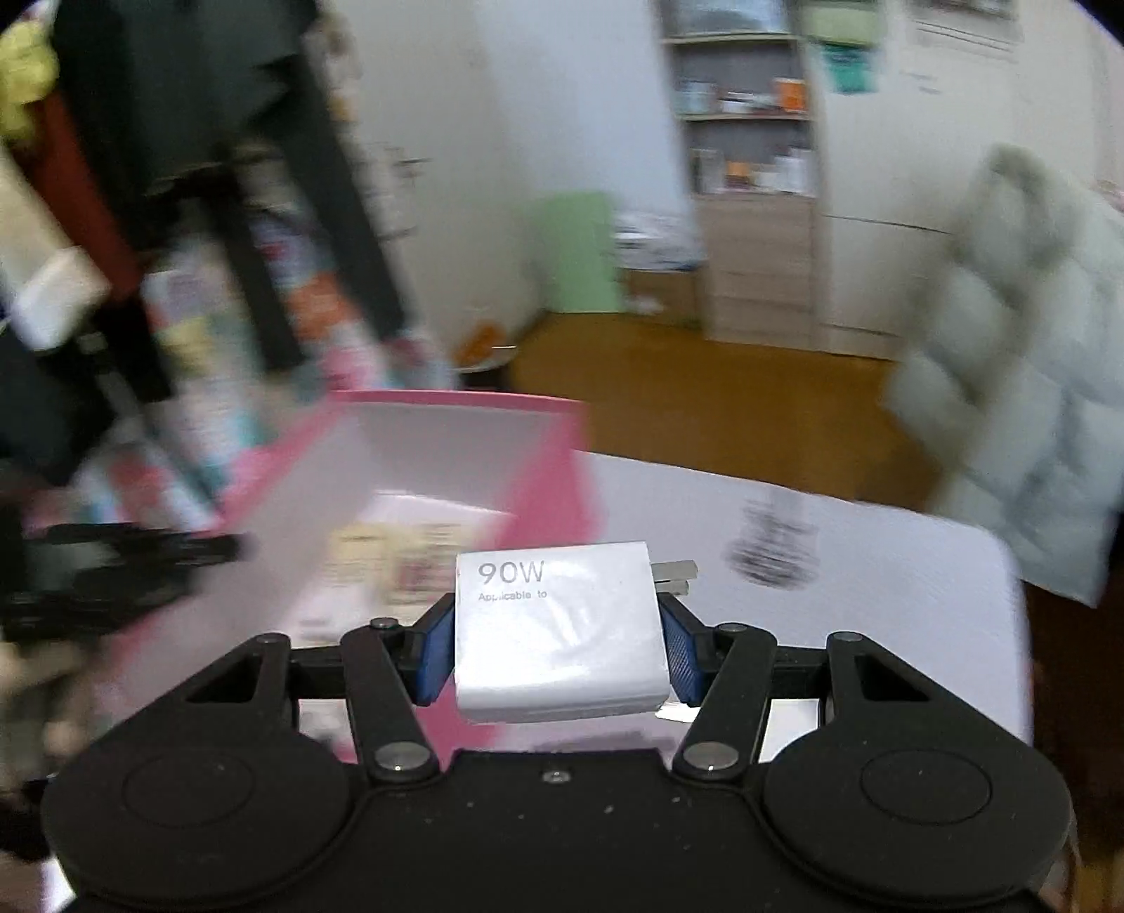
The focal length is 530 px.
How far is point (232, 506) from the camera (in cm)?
31.9
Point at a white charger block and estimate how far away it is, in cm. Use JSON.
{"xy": [559, 633], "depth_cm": 12.6}
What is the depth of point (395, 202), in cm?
156.2
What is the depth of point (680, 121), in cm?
151.4
